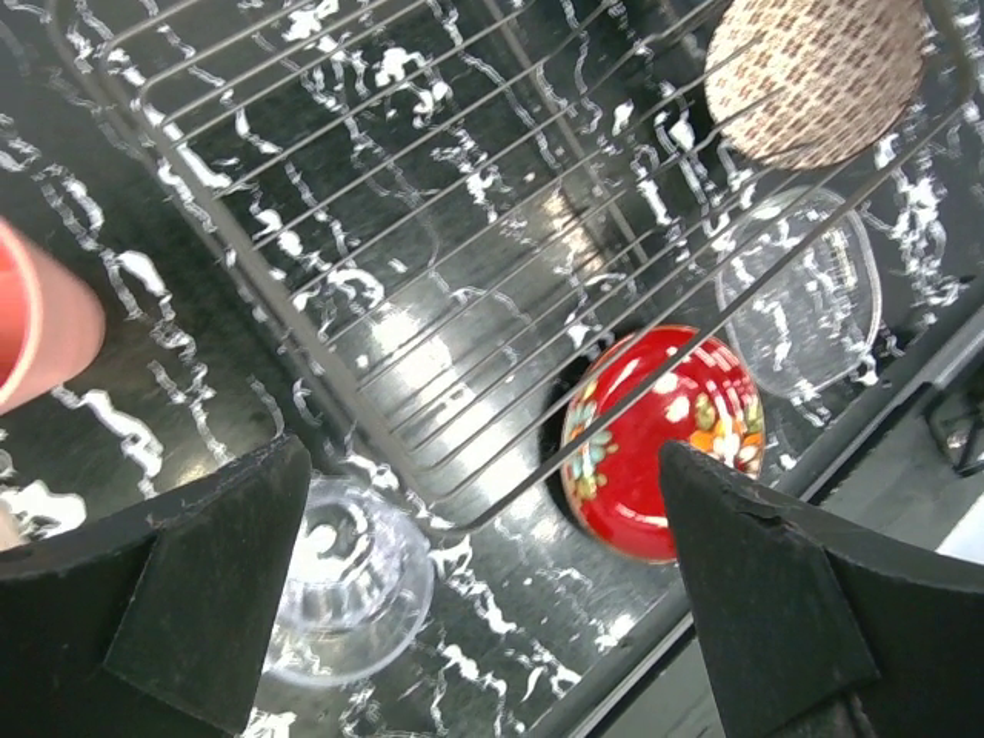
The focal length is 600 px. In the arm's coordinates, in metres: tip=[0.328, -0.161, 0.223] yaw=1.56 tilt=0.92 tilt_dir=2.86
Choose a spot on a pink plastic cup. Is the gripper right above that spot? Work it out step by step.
Pink plastic cup: pixel (37, 331)
Spot straight below the gripper: (367, 409)
Gap right in the picture ≈ -0.122 m
Gap up in the picture ≈ 0.032 m
Picture right, in the arm's axes = (cos(yaw), sin(yaw)) = (cos(1.56), sin(1.56)) = (0.011, 1.000)
Picture up, in the arm's axes = (-sin(yaw), cos(yaw)) = (-1.000, 0.011)
Move = gap right × picture right + gap up × picture up = -0.122 × (0.011, 1.000) + 0.032 × (-1.000, 0.011) = (-0.033, -0.122) m
New position = tip + move = (0.328, -0.161) + (-0.033, -0.122) = (0.295, -0.283) m
Distance to move = √((-0.033)² + (-0.122)²) = 0.126 m
Lined up (within 0.02 m)? 0.126 ≥ 0.02, so no
